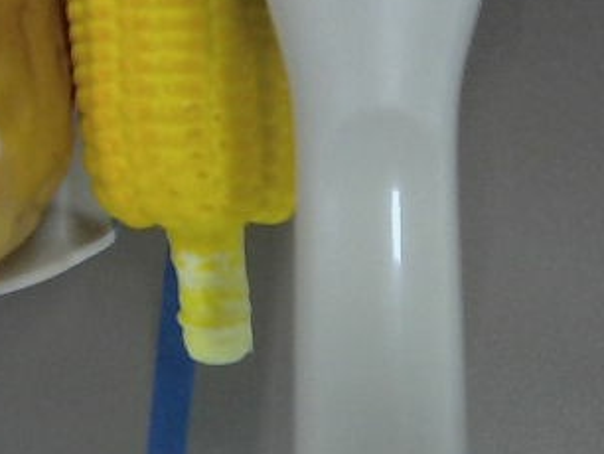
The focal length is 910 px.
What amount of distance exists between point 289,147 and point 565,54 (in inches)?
2.88

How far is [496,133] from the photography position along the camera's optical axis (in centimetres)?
20.8

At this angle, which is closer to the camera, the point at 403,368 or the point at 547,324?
the point at 403,368

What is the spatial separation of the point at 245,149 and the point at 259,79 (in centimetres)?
1.3

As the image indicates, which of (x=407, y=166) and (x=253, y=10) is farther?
(x=253, y=10)

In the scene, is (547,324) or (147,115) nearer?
(147,115)

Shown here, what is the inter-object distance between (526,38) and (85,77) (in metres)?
0.097

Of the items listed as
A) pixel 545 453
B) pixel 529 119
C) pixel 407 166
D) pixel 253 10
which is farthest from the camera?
pixel 545 453

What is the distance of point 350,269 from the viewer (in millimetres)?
115

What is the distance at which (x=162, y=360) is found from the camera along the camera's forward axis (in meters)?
0.232

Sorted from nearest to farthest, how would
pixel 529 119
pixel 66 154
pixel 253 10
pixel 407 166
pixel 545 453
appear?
pixel 407 166, pixel 253 10, pixel 66 154, pixel 529 119, pixel 545 453

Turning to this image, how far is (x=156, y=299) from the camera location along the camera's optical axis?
0.227m

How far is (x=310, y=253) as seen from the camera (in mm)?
118

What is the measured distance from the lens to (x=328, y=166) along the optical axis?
0.378ft

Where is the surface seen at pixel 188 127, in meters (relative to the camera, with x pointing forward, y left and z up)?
(0.161, 0.020, 0.018)

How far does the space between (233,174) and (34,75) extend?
4.2 centimetres

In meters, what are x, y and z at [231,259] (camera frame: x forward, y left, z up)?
(0.179, 0.014, -0.006)

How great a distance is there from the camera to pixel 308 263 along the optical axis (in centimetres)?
11.8

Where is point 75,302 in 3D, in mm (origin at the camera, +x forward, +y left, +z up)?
(229, 56, -19)

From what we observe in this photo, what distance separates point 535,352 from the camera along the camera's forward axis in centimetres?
22.4

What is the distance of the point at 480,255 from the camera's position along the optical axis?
217 millimetres
